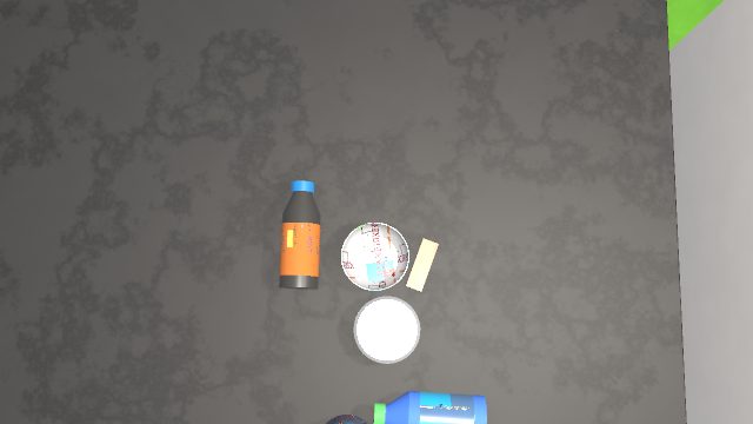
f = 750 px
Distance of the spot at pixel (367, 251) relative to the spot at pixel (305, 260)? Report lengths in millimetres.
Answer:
about 93 mm
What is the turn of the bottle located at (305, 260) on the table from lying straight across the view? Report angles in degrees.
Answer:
about 88 deg
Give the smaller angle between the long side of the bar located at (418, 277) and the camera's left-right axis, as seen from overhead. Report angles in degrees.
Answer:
about 70 deg
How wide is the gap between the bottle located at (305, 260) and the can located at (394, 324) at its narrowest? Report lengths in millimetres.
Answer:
about 61 mm
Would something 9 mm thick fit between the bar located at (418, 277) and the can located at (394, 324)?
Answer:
yes
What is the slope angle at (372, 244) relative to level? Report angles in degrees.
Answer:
about 0 deg
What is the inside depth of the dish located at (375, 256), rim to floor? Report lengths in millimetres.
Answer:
about 36 mm
